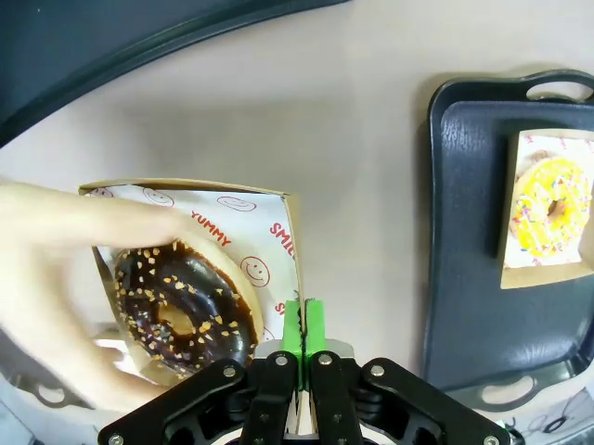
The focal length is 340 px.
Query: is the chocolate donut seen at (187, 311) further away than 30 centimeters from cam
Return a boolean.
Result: False
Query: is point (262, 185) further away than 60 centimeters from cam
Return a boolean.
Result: False
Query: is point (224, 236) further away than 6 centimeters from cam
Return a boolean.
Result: True
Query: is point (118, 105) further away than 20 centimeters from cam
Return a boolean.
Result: True
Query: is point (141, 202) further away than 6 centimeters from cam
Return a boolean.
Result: True
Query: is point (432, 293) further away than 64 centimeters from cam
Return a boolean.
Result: False
